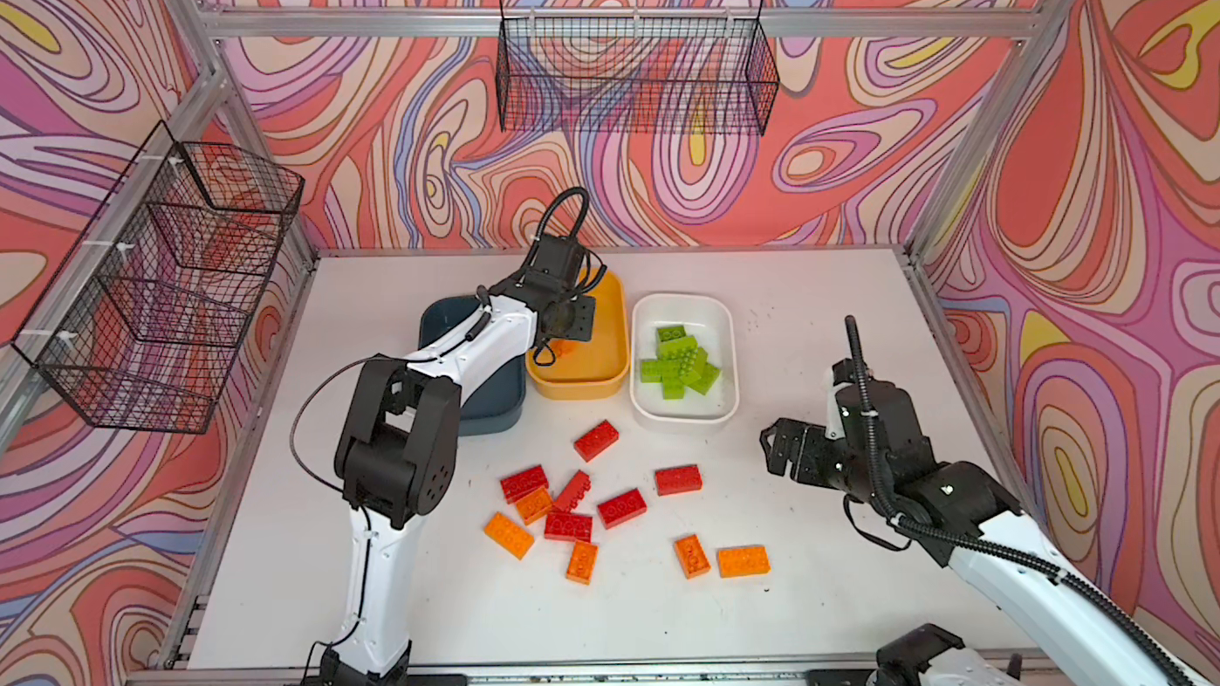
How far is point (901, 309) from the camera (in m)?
1.181
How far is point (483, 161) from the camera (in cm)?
114.1
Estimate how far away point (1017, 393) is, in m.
1.010
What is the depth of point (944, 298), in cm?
122.6
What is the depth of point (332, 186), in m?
1.170
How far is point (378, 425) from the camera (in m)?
0.586
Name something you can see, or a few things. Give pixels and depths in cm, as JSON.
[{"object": "small orange lego brick", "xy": [530, 506], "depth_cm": 89.9}, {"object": "green lego brick", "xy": [705, 375], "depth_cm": 101.8}, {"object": "long green lego brick", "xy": [651, 371], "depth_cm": 104.7}, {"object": "orange lego brick", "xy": [582, 561], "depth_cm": 85.9}, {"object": "green lego brick", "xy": [685, 349], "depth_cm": 106.3}, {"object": "orange lego brick", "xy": [732, 562], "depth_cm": 84.7}]
